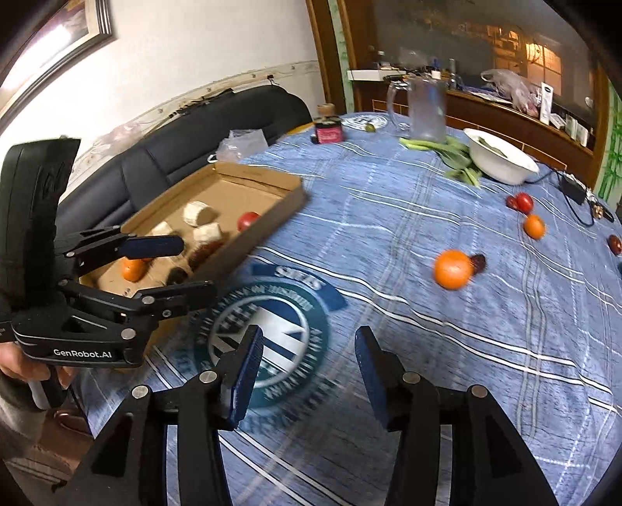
- point <465, 178> distance from lens (inches): 10
- depth of point <338, 268> (inches): 9
- closer to camera (point <279, 264> vs point <497, 379>): point <497, 379>
- point <261, 305> z-depth (inches): 8
- point <452, 149> observed depth (inches): 13
- point <261, 305> → point <465, 178> length (inches): 12
